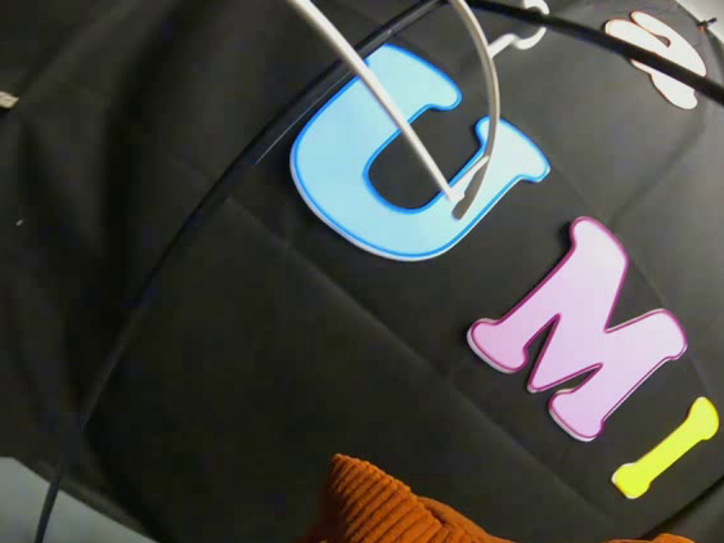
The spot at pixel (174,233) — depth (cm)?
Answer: 59.0 centimeters from the camera.
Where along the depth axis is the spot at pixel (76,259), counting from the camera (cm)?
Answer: Looks like 59.6 centimeters.
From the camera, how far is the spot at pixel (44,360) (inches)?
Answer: Somewhere near 24.8 inches.
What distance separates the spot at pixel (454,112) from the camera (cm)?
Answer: The spot at pixel (454,112) sits about 54.8 centimeters away.
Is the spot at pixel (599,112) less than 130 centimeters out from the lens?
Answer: yes
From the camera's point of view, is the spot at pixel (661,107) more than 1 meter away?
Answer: no
